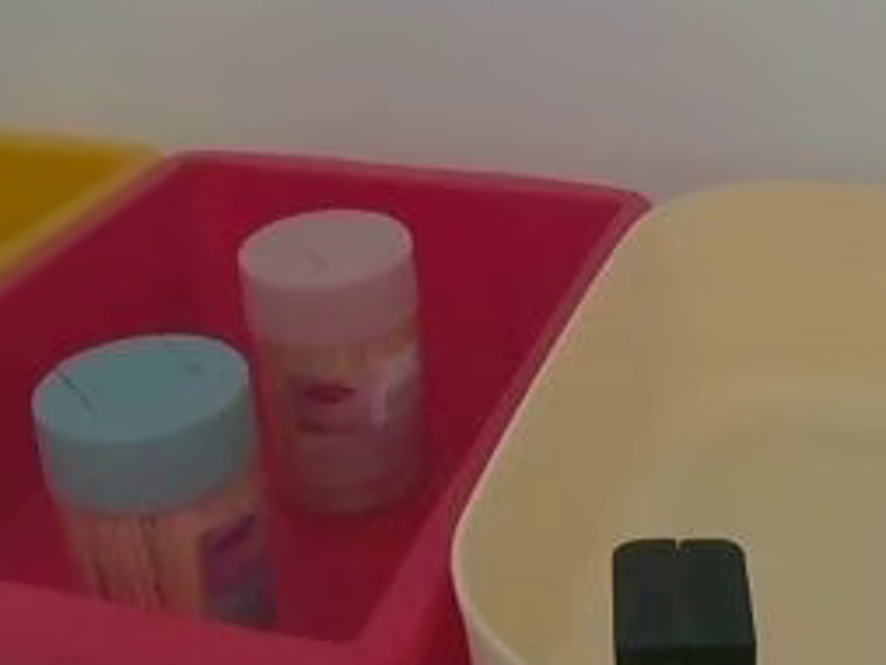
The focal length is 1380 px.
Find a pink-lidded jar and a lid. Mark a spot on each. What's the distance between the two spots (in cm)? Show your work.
Pink-lidded jar: pixel (327, 281), depth ≈ 37.4 cm
Lid: pixel (141, 414), depth ≈ 30.9 cm
Difference in the image plane ≈ 4.0 cm
Depth difference = 37.4 - 30.9 = 6.5 cm
Distance = sqrt(difference in the image plane^2 + depth difference^2) = sqrt(4.0^2 + 6.5^2) = 7.6 cm
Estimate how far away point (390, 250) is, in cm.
38.8
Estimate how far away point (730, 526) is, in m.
0.409
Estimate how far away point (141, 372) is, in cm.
32.3
